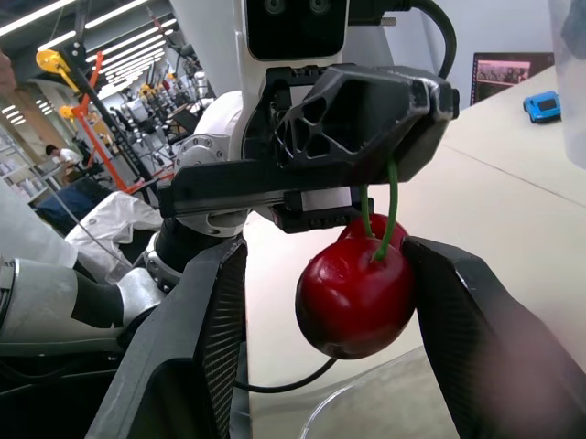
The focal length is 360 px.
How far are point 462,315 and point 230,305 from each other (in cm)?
4.6

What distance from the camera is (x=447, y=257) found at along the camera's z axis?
73mm

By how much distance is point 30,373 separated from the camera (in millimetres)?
256

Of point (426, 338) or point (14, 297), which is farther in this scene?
point (14, 297)

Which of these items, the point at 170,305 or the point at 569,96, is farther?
the point at 569,96

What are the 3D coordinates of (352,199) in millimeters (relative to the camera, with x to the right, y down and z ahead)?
(22, -8, 131)

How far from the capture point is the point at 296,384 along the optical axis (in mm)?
324

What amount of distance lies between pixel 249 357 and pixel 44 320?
20.3cm

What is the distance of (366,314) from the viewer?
0.080m

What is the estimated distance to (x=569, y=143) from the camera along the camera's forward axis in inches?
16.55

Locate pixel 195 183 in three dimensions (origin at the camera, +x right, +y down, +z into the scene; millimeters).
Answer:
(-33, -13, 121)

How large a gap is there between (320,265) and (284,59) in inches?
3.83

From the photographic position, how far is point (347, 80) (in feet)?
0.238

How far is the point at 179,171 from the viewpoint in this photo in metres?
0.120

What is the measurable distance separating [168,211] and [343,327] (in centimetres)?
7.2

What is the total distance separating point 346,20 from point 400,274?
11.3 cm

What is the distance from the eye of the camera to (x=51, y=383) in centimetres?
25.9

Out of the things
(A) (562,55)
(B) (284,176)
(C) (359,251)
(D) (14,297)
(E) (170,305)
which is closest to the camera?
(E) (170,305)

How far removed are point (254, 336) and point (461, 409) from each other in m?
0.373

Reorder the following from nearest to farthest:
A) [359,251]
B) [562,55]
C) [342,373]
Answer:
[359,251]
[342,373]
[562,55]

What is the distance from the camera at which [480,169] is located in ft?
1.627

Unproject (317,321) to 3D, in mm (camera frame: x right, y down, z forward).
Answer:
(6, 23, 85)

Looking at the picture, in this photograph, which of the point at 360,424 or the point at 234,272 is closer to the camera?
the point at 234,272
